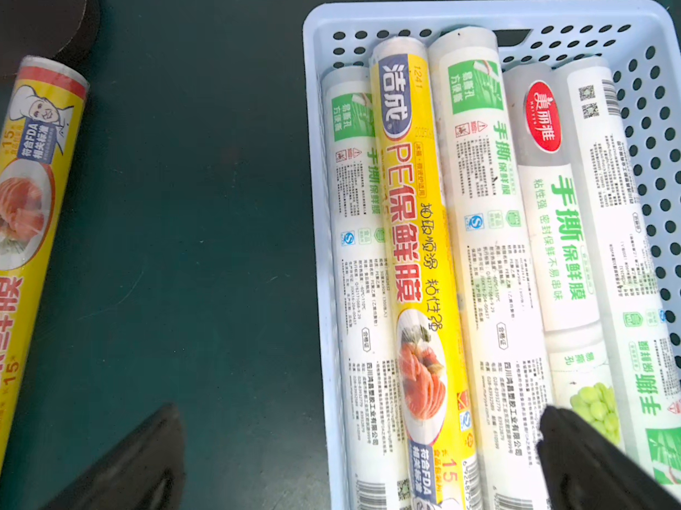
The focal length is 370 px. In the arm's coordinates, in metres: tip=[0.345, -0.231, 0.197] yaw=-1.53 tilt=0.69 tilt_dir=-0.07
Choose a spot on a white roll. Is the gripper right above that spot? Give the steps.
White roll: pixel (378, 451)
Spot straight below the gripper: (347, 359)
Error right in the picture ≈ 0.018 m
Error up in the picture ≈ -0.049 m
Picture right, in the arm's axes = (cos(yaw), sin(yaw)) = (cos(-1.53), sin(-1.53)) = (0.041, -0.999)
Picture up, in the arm's axes = (-sin(yaw), cos(yaw)) = (0.999, 0.041)
Move = error right * picture right + error up * picture up = 0.018 * (0.041, -0.999) + (-0.049) * (0.999, 0.041) = (-0.048, -0.020) m
New position = tip + move = (0.345, -0.231) + (-0.048, -0.020) = (0.297, -0.251) m
Distance to move = sqrt((-0.048)^2 + (-0.020)^2) = 0.052 m
Lined up (within 0.02 m)? 0.052 >= 0.02, so no
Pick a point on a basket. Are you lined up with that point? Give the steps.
Basket: pixel (557, 32)
Spot straight below the gripper: (347, 359)
Error right in the picture ≈ 0.143 m
Error up in the picture ≈ 0.204 m
Picture right, in the arm's axes = (cos(yaw), sin(yaw)) = (cos(-1.53), sin(-1.53)) = (0.041, -0.999)
Picture up, in the arm's axes = (-sin(yaw), cos(yaw)) = (0.999, 0.041)
Move = error right * picture right + error up * picture up = 0.143 * (0.041, -0.999) + 0.204 * (0.999, 0.041) = (0.210, -0.134) m
New position = tip + move = (0.345, -0.231) + (0.210, -0.134) = (0.555, -0.365) m
Distance to move = sqrt(0.210^2 + (-0.134)^2) = 0.249 m
Lined up (within 0.02 m)? 0.249 >= 0.02, so no
